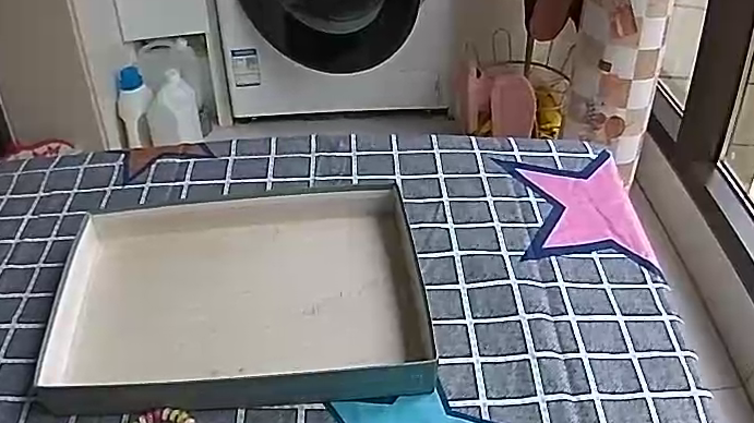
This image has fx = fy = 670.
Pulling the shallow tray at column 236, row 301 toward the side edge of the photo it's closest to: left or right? left
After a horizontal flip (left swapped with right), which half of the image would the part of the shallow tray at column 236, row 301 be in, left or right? right
